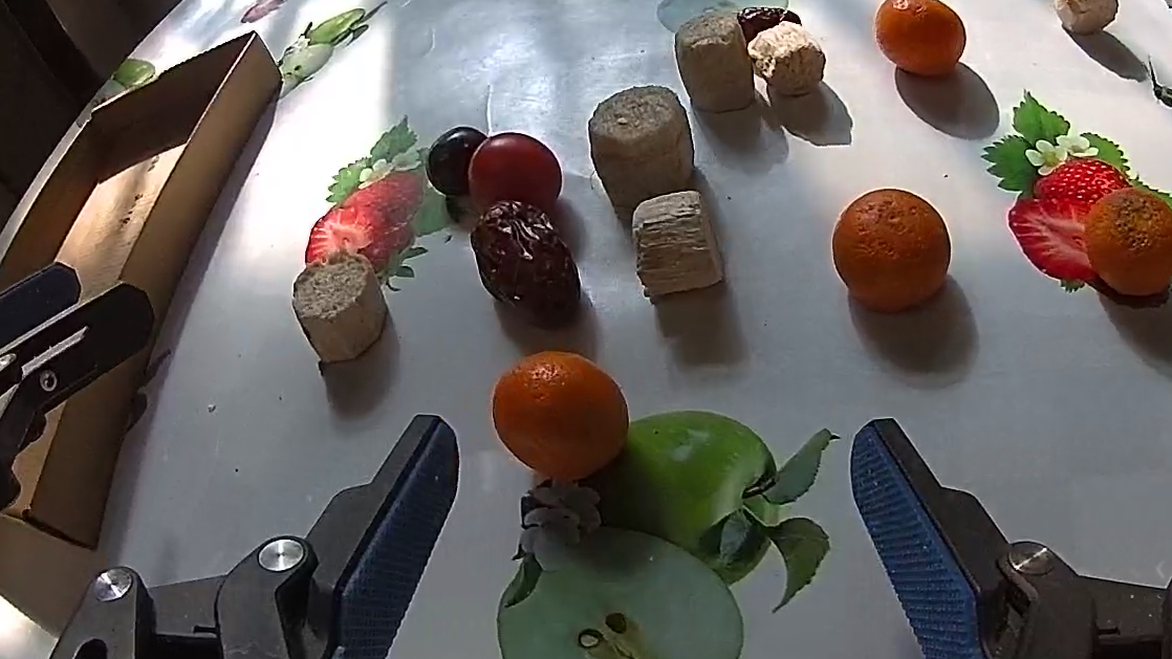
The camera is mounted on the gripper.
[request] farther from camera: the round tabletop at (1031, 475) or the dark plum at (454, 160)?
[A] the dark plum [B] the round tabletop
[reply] [A]
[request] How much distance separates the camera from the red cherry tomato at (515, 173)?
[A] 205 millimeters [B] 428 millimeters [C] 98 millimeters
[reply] [A]
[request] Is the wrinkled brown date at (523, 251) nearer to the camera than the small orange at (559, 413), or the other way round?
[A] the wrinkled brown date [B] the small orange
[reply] [B]
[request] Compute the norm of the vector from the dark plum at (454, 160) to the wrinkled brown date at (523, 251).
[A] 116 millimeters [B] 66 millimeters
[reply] [B]
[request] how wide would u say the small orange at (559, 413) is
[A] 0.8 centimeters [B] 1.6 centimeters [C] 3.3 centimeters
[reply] [C]
